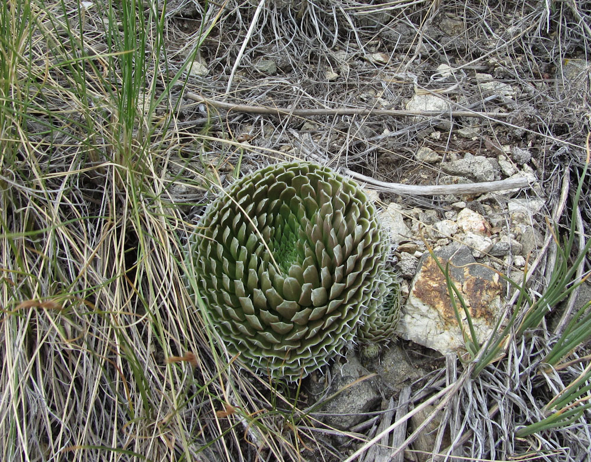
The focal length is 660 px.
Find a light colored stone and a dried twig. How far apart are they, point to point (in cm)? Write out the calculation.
Light colored stone: at (438, 305), depth ≈ 26.9 cm
Dried twig: at (338, 110), depth ≈ 32.6 cm
Offset in the image plane ≈ 9.7 cm
Depth offset = 32.6 - 26.9 = 5.7 cm
Distance = √(offset in the image plane² + depth offset²) = √(9.7² + 5.7²) = 11.3 cm
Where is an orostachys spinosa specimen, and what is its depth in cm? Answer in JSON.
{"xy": [295, 268], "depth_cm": 24.6}
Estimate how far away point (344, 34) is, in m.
0.365
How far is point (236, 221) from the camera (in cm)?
25.3
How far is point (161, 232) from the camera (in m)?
0.262
